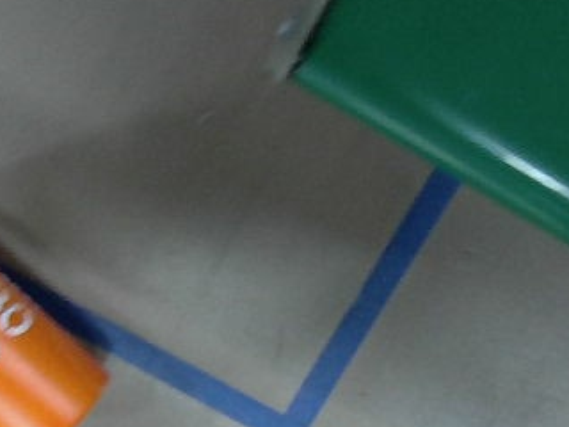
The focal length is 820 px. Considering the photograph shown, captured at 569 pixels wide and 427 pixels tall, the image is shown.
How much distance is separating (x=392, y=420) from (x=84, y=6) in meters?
0.166

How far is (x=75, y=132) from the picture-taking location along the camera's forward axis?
0.840 ft

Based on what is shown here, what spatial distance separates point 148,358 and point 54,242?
0.048 meters

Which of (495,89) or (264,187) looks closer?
(495,89)

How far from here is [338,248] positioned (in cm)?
26.6

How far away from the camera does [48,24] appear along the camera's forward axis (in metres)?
0.250

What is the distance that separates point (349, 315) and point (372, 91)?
0.101m

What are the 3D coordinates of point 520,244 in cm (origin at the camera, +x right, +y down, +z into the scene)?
(7.7, 1.0, 26.9)

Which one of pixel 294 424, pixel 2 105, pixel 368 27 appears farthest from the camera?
pixel 294 424

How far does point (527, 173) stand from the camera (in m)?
0.195

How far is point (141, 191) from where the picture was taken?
0.853ft

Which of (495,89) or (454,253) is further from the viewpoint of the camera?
(454,253)

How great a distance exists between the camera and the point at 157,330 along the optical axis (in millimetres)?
268

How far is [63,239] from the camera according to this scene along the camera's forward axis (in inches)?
10.29

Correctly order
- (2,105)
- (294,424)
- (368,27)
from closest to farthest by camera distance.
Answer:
(368,27)
(2,105)
(294,424)

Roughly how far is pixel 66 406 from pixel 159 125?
8.9 centimetres

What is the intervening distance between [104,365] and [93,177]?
0.204 ft

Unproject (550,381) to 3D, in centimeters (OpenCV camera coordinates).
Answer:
(9.1, 5.7, 27.8)

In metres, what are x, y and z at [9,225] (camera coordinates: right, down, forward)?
(-0.087, 0.004, 0.260)

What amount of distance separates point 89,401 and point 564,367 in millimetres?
157

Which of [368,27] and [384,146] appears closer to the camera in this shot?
[368,27]

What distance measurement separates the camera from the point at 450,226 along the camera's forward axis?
0.267 m

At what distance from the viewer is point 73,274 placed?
0.864 feet
